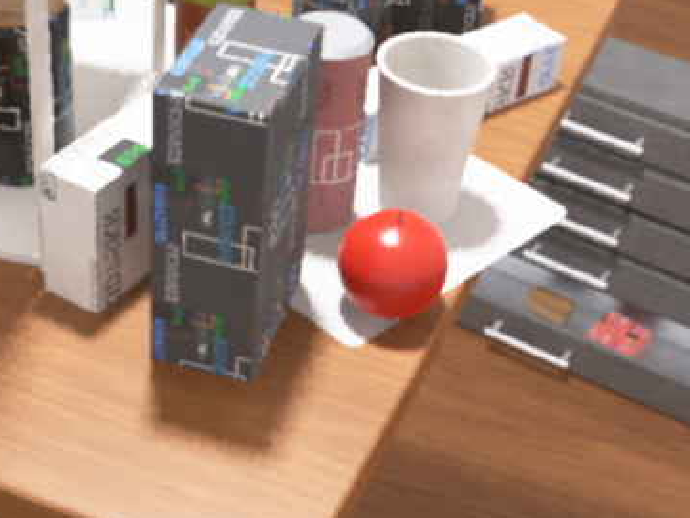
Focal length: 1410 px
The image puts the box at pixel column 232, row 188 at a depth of 27.8 in.
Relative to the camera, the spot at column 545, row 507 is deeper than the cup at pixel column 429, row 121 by 44.2 in.
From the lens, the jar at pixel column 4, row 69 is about 33.0 in away.
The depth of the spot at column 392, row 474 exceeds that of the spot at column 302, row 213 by 46.7 in.
